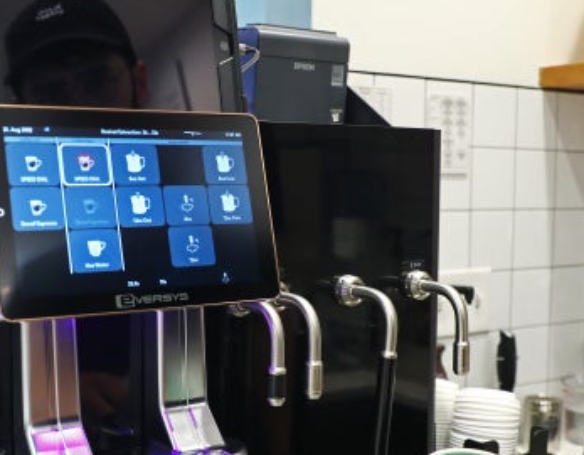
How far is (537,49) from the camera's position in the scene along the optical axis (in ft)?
5.69

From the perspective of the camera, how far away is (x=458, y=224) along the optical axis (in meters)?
1.61

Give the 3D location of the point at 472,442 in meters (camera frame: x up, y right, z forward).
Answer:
(-0.25, 0.20, 1.04)

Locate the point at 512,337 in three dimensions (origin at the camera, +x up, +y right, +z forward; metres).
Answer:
(-0.19, 0.38, 1.59)

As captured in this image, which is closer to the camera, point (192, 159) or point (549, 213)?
point (192, 159)

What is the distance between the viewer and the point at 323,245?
3.19 ft

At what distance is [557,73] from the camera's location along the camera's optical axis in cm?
171

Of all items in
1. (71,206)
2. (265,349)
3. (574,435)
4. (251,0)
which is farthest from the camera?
(574,435)

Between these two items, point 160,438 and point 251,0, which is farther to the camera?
point 251,0

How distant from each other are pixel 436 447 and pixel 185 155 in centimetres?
59

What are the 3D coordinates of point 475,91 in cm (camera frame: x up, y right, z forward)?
(23, 32, 162)

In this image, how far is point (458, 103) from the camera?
1589mm

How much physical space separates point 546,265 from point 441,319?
379 millimetres

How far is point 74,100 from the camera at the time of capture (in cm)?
83

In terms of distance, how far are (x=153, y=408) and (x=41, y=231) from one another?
227 mm

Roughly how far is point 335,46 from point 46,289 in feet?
1.98

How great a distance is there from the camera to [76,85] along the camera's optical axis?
2.75 feet

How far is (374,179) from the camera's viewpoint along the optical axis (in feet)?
3.35

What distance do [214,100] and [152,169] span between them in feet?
0.54

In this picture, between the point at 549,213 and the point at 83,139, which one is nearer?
the point at 83,139

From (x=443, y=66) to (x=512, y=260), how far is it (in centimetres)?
40

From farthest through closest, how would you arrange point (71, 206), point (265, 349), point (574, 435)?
point (574, 435) > point (265, 349) > point (71, 206)

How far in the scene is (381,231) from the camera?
1.03m
